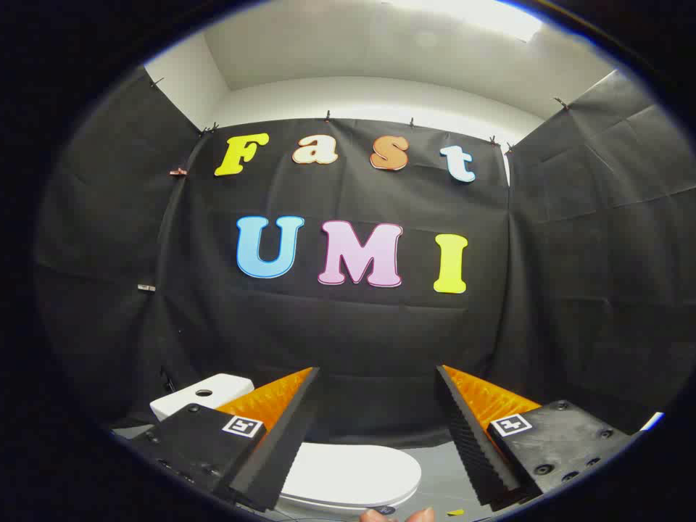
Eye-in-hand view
**Question:** In this picture, how far from the camera is the spot at column 349, row 183?
a: 0.33 meters b: 0.61 meters c: 2.01 meters d: 1.11 meters
**Answer:** d

**Question:** I want to know how far the cloth wall near column 361, row 341 is from the spot at column 436, row 306.
a: 0.17 meters b: 0.81 meters c: 0.37 meters
**Answer:** c

**Question:** Give the 3D distance separating the spot at column 349, row 183 and the spot at column 396, row 367.
a: 1.01 meters b: 3.64 meters c: 6.90 meters d: 1.92 meters
**Answer:** a

**Question:** How far off is the cloth wall near column 361, row 341 from whoever took this picture?
a: 0.96 meters b: 1.40 meters
**Answer:** a

**Question:** Less than 0.4 meters between the lens and the spot at column 228, row 389?
a: No b: Yes
**Answer:** a

